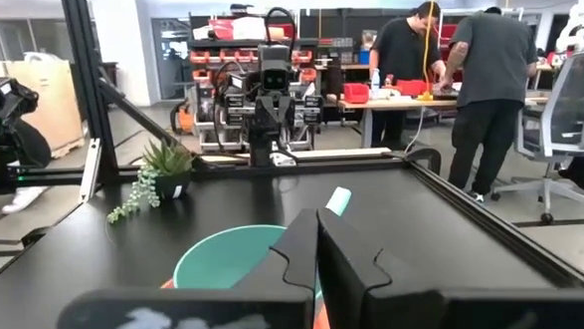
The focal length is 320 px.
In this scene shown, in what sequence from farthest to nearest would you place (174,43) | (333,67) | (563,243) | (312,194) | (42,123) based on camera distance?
(174,43) → (42,123) → (333,67) → (563,243) → (312,194)

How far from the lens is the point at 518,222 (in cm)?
225.5

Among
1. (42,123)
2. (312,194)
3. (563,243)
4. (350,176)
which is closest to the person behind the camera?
(312,194)

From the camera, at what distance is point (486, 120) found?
7.196 feet

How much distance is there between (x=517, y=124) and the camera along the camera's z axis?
242.1 centimetres

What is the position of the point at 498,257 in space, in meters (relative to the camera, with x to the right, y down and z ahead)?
(0.287, 0.129, 0.450)

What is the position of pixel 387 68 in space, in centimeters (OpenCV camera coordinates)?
(78.0, -78.6, 265.8)

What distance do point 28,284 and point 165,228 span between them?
0.19 meters

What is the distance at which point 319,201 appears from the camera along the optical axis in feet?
2.07

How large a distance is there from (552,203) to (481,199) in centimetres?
53.8

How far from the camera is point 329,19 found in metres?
4.49

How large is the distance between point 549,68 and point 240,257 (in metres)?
3.97

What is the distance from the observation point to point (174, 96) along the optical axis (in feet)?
16.93

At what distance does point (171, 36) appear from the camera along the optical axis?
4.86 m

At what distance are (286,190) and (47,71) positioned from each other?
365.7 cm

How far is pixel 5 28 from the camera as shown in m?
4.00

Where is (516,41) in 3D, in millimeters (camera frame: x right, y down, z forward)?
(1394, -762, 2024)

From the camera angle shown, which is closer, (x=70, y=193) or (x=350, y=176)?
(x=350, y=176)

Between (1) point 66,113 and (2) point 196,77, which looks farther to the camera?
(1) point 66,113

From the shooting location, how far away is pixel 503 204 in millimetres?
2520

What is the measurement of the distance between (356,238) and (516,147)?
9.559 feet

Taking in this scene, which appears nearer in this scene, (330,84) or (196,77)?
(196,77)

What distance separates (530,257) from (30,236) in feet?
2.51
